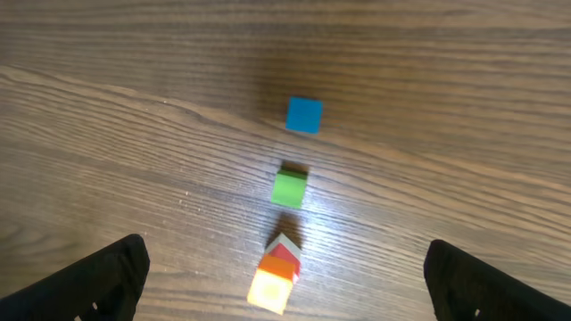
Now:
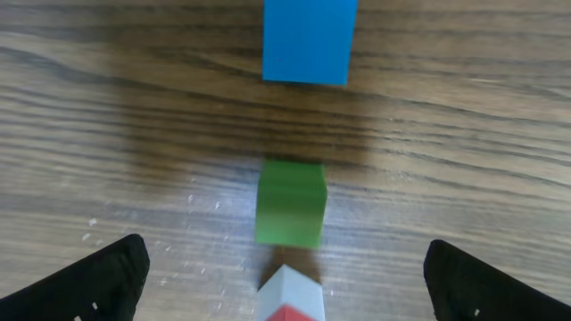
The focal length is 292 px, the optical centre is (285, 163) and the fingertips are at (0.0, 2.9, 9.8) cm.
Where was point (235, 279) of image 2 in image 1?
[253, 240]
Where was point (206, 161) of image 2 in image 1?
[252, 167]
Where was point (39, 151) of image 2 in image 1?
[175, 152]
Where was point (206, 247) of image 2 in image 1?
[241, 216]
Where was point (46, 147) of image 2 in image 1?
[179, 151]
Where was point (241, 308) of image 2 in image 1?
[253, 262]
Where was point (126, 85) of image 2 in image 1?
[225, 127]
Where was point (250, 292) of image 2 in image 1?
[260, 250]
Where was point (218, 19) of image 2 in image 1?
[270, 106]
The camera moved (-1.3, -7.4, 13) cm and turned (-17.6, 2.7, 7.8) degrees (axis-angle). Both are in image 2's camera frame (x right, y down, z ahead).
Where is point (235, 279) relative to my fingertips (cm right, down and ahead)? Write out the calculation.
Match in image 1: (253, 240)
Lens distortion: small
Corrected for the turn = (253, 240) rotated by (17.6, -2.7, -7.8) degrees = (245, 153)
Parallax in y = 153 - 279 = -126 px
Pixels from centre = 153 - 163 = -10 px
Depth = (focal length * move down - pixels from centre * move ahead) / parallax = (292 * (-7.4) - (-10) * 13) / (-126) = (-2160.8 - (-130)) / (-126) = -2030.8 / (-126) = 16.1 cm
Right of the camera = (x - centre x) * depth / focal length = (235 - 285) * 16.1 / 292 = -2.8 cm
Down from the camera = (y - centre y) * depth / focal length = (279 - 163) * 16.1 / 292 = 6.4 cm
Offset = (right, down, depth) - fingertips = (-2.8, 6.4, 16.1) - (0.0, 2.9, 9.8) = (-2.8, 3.5, 6.3) cm
Between the fingers? no
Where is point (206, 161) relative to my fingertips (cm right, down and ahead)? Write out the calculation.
Match in image 1: (252, 167)
Lens distortion: small
Corrected for the turn = (252, 167) rotated by (17.6, -2.7, -7.8) degrees = (231, 81)
Parallax in y = 81 - 161 = -80 px
Pixels from centre = 81 - 163 = -82 px
Depth = (focal length * move down - pixels from centre * move ahead) / parallax = (292 * (-7.4) - (-82) * 13) / (-80) = (-2160.8 - (-1066)) / (-80) = -1094.8 / (-80) = 13.7 cm
Right of the camera = (x - centre x) * depth / focal length = (206 - 285) * 13.7 / 292 = -3.7 cm
Down from the camera = (y - centre y) * depth / focal length = (161 - 163) * 13.7 / 292 = -0.1 cm
Offset = (right, down, depth) - fingertips = (-3.7, -0.1, 13.7) - (0.0, 2.9, 9.8) = (-3.7, -3.0, 3.9) cm
Between the fingers? no
